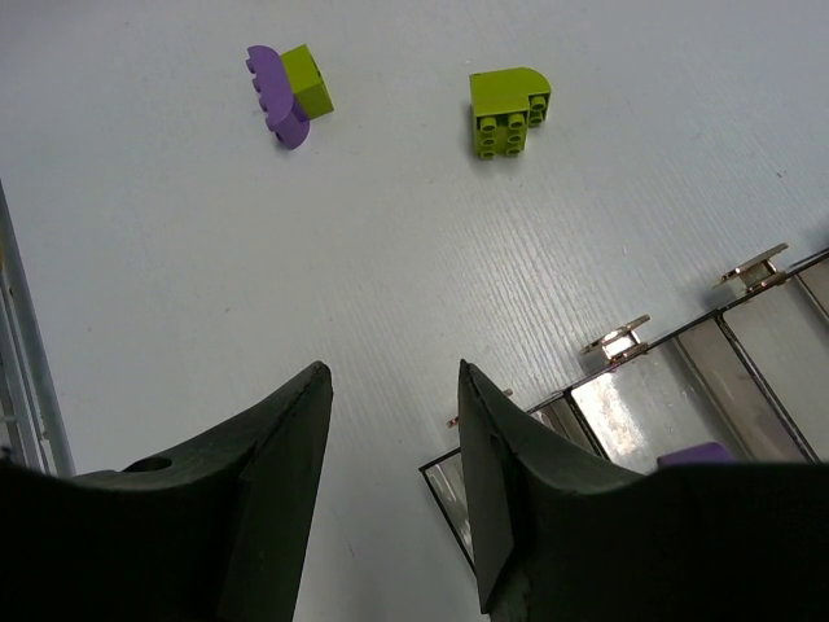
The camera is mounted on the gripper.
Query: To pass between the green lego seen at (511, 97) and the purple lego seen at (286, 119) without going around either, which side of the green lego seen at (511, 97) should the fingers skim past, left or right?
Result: left
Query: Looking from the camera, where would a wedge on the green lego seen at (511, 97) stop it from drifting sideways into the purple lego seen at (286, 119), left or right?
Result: left
